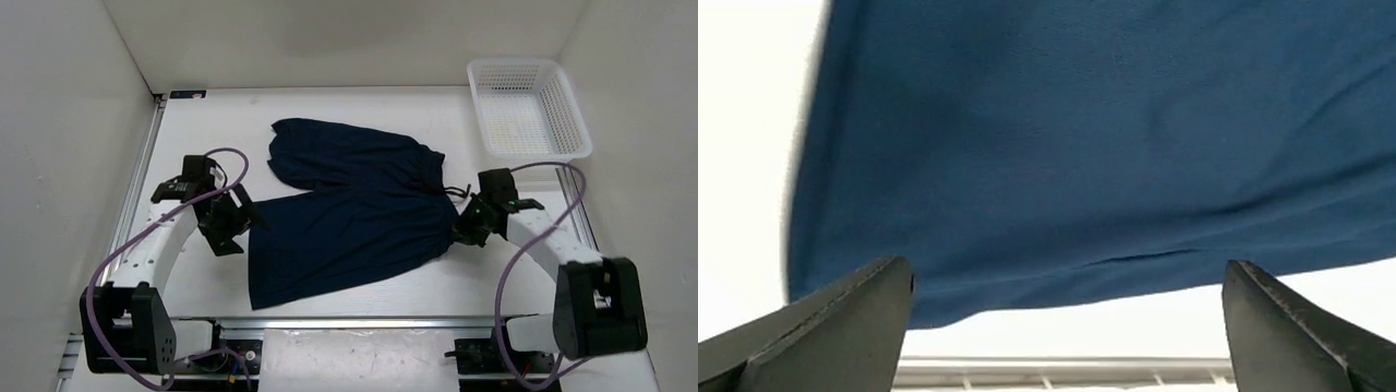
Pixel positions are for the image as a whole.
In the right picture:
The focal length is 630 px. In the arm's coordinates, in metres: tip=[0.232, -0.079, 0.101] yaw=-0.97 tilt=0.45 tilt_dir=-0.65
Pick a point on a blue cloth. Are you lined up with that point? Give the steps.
Blue cloth: pixel (1226, 53)
Spot straight below the gripper: (960, 88)
Offset right in the image ≈ 0.106 m
Offset up in the image ≈ -0.011 m (measured parallel to the ground, though from here the point appears above the landing spot)
Image right, in the arm's axes = (cos(yaw), sin(yaw)) = (cos(-0.97), sin(-0.97)) = (0.565, -0.825)
Image up, in the arm's axes = (-sin(yaw), cos(yaw)) = (0.825, 0.565)
Move = offset right * image right + offset up * image up = 0.106 * (0.565, -0.825) + (-0.011) * (0.825, 0.565) = (0.051, -0.094) m
New position = tip + move = (0.232, -0.079) + (0.051, -0.094) = (0.283, -0.173) m
Distance to move = sqrt(0.051^2 + (-0.094)^2) = 0.107 m
Lined up (within 0.02 m)? 0.107 >= 0.02, so no
